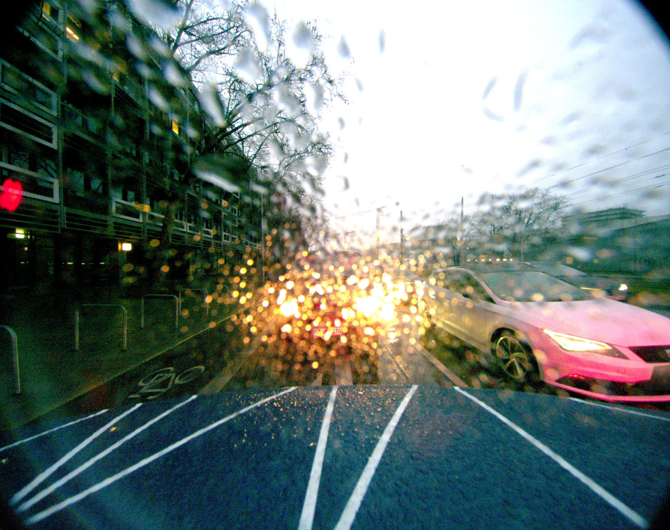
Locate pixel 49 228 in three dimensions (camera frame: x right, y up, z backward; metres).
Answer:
(-12.89, 1.75, -10.59)

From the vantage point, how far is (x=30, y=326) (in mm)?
6423

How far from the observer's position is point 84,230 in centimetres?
1316

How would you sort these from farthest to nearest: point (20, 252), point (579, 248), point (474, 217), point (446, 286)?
point (474, 217), point (579, 248), point (20, 252), point (446, 286)

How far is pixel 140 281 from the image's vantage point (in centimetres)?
2098

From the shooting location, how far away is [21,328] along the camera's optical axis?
20.5 feet

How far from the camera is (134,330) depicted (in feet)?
20.6

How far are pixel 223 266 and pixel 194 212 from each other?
874cm

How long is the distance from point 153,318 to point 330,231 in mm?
54721

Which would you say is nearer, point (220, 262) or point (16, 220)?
point (16, 220)

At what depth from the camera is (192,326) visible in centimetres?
670

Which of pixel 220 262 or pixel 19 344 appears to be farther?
pixel 220 262

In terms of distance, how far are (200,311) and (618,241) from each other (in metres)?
52.7

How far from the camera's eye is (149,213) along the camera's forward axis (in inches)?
654

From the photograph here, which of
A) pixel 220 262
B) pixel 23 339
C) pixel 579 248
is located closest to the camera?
pixel 23 339

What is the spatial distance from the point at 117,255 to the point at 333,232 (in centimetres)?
4930

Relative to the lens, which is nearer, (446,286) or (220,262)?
(446,286)

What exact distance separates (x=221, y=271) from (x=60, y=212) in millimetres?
19996

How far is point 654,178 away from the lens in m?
14.2

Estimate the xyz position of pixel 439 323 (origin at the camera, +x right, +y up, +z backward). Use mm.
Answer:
(2067, -1114, -4738)

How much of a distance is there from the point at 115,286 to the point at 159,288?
23.0 ft

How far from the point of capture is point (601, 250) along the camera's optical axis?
3637 cm

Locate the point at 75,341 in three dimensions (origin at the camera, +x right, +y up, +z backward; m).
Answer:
(-5.85, -1.66, -5.28)
